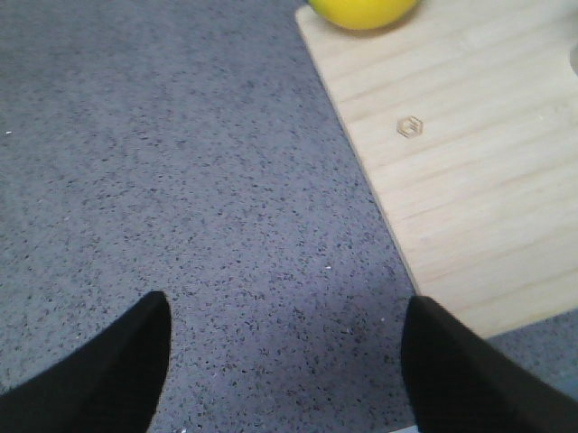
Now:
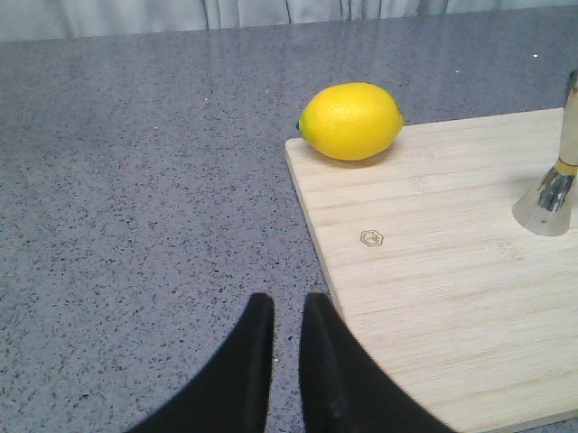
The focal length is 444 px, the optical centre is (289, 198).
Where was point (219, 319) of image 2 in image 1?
[268, 236]
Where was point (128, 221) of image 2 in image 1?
[156, 144]
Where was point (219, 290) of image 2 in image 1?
[262, 206]
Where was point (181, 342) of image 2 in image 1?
[239, 262]
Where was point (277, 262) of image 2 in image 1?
[314, 166]
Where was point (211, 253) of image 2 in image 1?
[246, 166]
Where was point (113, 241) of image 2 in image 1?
[148, 168]
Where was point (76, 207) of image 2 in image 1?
[102, 137]
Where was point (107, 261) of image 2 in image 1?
[150, 190]
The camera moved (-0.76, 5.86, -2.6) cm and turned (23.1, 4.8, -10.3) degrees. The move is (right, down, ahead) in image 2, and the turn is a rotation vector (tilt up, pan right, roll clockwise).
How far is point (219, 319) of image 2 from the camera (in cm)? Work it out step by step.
In image 1: (268, 236)
Lens distortion: small
Corrected for the turn = (268, 236) rotated by (-23.1, -4.8, 10.3) degrees = (200, 425)
Disparity in y = 425 - 319 = 106 px
Pixels from centre = 425 - 198 = 227 px
Depth = (focal length · move down - pixels from centre · move ahead) / disparity = (444 · 5.86 - 227 · (-2.6)) / 106 = (2601.84 - (-590.2)) / 106 = 3192.04 / 106 = 30.1 cm
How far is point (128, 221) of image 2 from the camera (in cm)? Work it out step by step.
In image 1: (156, 144)
Lens distortion: small
Corrected for the turn = (156, 144) rotated by (-23.1, -4.8, 10.3) degrees = (106, 298)
Disparity in y = 298 - 221 = 77 px
Pixels from centre = 298 - 198 = 100 px
Depth = (focal length · move down - pixels from centre · move ahead) / disparity = (444 · 5.86 - 100 · (-2.6)) / 77 = (2601.84 - (-260)) / 77 = 2861.84 / 77 = 37.2 cm
